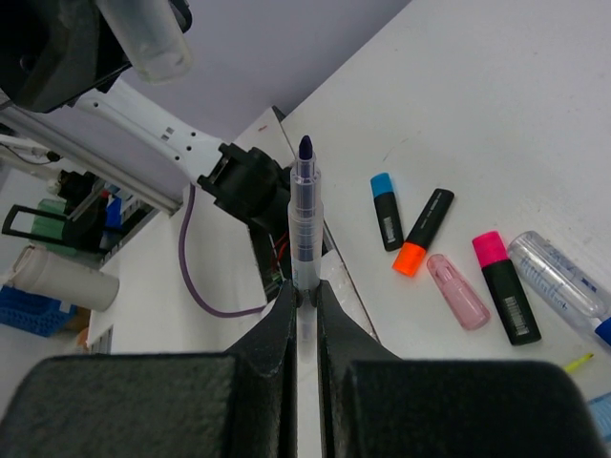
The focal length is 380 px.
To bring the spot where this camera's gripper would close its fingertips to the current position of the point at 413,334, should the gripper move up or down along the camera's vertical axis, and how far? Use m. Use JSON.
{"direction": "down", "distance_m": 0.082}

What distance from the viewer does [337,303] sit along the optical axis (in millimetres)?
117

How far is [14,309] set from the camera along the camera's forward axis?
2057 mm

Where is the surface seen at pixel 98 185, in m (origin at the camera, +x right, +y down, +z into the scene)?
(-0.793, -0.182, 1.378)

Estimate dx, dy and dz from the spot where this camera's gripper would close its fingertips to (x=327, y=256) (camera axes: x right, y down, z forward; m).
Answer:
(0.021, 0.010, 0.336)

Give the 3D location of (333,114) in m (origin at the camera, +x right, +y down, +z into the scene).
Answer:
(0.034, -0.201, 0.623)

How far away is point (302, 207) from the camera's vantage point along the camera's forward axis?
0.336 feet

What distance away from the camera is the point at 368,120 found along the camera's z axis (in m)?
0.56

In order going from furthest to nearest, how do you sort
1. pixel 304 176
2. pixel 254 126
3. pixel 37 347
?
pixel 37 347, pixel 254 126, pixel 304 176

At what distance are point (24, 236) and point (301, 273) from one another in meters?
2.31

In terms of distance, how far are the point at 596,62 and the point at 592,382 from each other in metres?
0.32

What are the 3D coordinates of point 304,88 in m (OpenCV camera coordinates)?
(-0.018, -0.290, 0.740)

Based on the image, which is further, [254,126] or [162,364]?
[254,126]

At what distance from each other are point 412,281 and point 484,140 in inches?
7.14

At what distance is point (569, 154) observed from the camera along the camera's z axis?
35.9 cm

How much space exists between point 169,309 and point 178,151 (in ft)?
1.11

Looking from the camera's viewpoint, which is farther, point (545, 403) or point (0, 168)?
point (0, 168)

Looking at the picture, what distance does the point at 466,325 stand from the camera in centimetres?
33.7

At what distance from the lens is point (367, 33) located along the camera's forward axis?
69.6 cm

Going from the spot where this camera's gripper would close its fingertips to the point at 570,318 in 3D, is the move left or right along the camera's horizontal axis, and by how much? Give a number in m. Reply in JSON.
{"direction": "right", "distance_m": 0.201}

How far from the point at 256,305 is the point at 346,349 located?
0.47 m

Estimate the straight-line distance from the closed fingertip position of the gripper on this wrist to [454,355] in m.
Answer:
0.25

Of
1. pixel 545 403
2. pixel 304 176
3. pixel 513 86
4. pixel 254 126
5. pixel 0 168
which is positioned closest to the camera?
pixel 545 403

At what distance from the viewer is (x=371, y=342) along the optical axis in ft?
0.29

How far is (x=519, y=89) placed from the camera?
1.394 ft

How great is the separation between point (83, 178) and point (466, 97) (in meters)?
1.42

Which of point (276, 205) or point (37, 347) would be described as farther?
point (37, 347)
